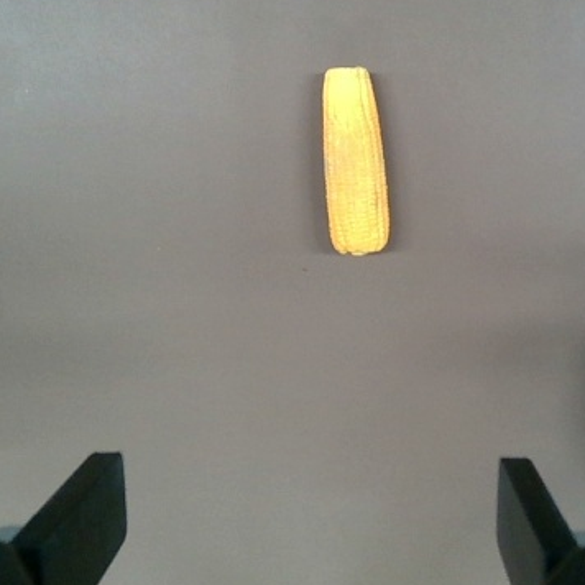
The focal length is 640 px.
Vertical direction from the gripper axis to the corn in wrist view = up
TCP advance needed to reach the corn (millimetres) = 363
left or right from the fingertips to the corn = right
